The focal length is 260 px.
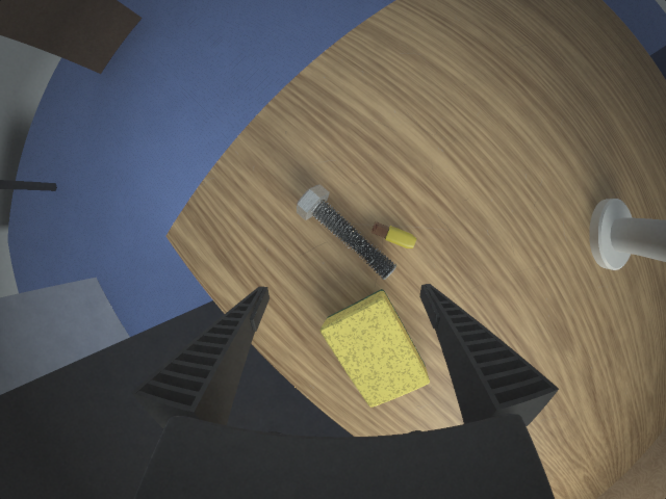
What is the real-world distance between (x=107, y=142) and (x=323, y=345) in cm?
177.7

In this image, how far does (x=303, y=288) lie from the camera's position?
0.272 metres

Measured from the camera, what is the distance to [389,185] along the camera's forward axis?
0.809 feet

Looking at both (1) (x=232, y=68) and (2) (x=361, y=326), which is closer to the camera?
(2) (x=361, y=326)

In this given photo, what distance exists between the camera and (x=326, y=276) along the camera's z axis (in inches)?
10.47

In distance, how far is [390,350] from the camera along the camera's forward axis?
0.225 meters

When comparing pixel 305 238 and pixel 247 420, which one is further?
pixel 247 420

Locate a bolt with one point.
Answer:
(342, 229)

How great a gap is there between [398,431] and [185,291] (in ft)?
3.444

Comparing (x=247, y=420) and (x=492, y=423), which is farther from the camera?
(x=247, y=420)

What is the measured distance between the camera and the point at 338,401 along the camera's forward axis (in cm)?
27.7

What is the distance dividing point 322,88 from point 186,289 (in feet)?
3.454

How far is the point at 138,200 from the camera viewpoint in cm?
103.3

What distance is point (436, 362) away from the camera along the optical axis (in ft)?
0.828

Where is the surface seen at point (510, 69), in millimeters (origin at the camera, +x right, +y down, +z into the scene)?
(214, -217, 205)

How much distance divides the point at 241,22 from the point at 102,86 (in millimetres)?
1278

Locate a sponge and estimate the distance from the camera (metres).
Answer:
(375, 349), 0.227 metres

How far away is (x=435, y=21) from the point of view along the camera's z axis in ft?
0.704

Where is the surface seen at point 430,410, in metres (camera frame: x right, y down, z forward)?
(0.119, 0.196, 0.258)

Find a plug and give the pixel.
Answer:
(394, 235)
